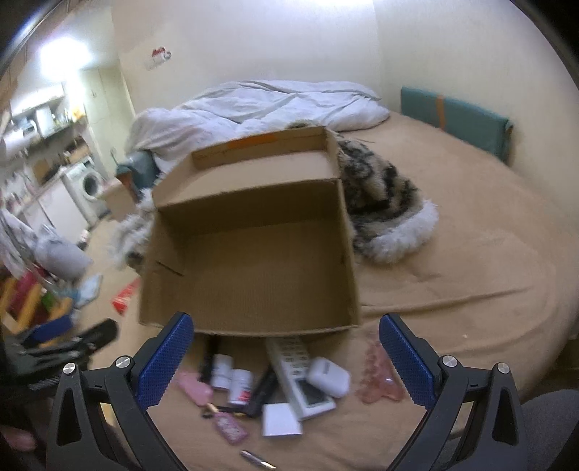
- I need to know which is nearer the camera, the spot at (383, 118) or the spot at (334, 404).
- The spot at (334, 404).
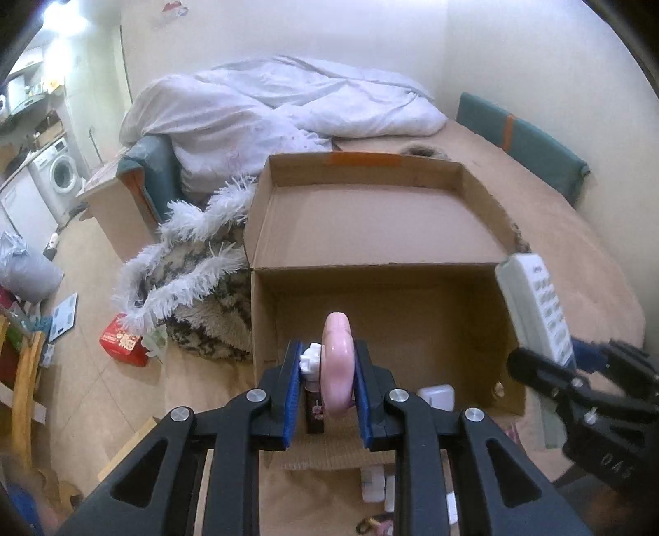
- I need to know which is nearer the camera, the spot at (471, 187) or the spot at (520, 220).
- The spot at (471, 187).
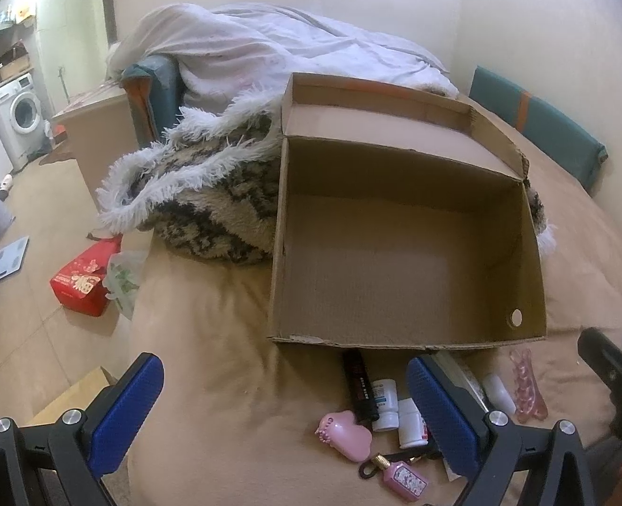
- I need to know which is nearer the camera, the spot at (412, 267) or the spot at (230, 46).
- The spot at (412, 267).
